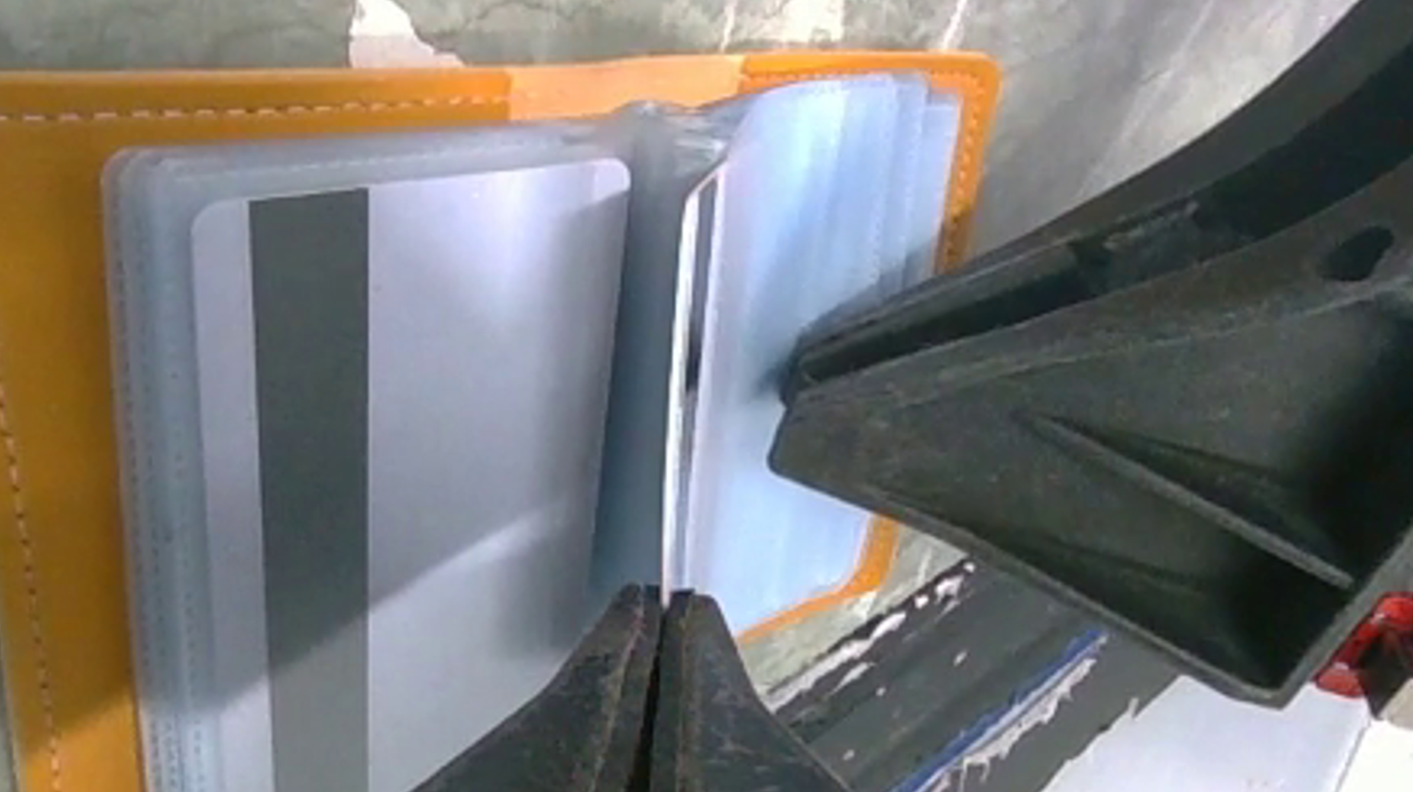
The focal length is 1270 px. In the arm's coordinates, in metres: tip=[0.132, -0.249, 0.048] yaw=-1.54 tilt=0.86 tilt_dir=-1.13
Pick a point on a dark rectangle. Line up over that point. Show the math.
Dark rectangle: at (305, 244)
Spot straight below the gripper: (555, 516)
Error right in the image: about -0.028 m
Error up in the image: about 0.047 m
Image right, in the arm's axes = (cos(yaw), sin(yaw)) = (cos(-1.54), sin(-1.54)) = (0.031, -1.000)
Image up, in the arm's axes = (-sin(yaw), cos(yaw)) = (1.000, 0.031)
Move = error right * image right + error up * image up = -0.028 * (0.031, -1.000) + 0.047 * (1.000, 0.031) = (0.046, 0.029) m
Goal = tip + move = (0.132, -0.249) + (0.046, 0.029) = (0.178, -0.220) m
Distance to move = sqrt(0.046^2 + 0.029^2) = 0.054 m
Lined up before the move (within 0.02 m)? 0.054 >= 0.02, so no
